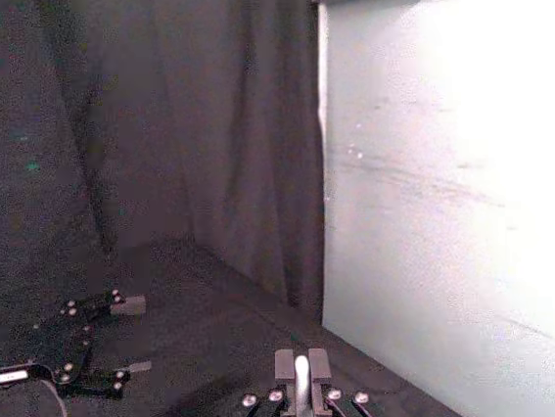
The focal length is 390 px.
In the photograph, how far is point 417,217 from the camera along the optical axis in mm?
734

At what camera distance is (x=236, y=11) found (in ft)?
2.486

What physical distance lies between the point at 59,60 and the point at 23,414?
1.811 ft

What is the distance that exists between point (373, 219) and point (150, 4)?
0.600 meters

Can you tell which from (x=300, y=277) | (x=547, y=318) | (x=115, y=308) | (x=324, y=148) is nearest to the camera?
(x=115, y=308)

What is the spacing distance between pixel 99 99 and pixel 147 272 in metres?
0.335

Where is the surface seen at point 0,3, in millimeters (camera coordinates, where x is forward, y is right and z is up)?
(598, -431, 319)

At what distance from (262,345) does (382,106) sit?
19.45 inches

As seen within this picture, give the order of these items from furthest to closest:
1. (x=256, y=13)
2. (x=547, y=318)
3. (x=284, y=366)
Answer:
(x=256, y=13)
(x=547, y=318)
(x=284, y=366)

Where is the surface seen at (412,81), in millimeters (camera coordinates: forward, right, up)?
(681, 238, 223)

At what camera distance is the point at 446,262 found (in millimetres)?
708

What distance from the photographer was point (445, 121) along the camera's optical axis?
25.66 inches

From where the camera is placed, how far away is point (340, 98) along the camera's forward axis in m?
0.817

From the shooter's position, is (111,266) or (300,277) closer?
(111,266)

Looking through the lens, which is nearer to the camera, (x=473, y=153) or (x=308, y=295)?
(x=473, y=153)

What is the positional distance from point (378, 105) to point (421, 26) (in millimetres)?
152

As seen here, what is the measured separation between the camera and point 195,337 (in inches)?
20.85

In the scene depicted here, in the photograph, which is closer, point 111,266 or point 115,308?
point 115,308

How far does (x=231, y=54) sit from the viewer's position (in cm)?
77.9

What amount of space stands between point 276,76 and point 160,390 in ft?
2.051

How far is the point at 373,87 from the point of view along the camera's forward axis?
0.746 meters

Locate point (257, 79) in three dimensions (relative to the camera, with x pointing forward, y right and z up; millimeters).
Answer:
(808, -41, 268)

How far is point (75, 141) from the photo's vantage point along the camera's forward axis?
715mm
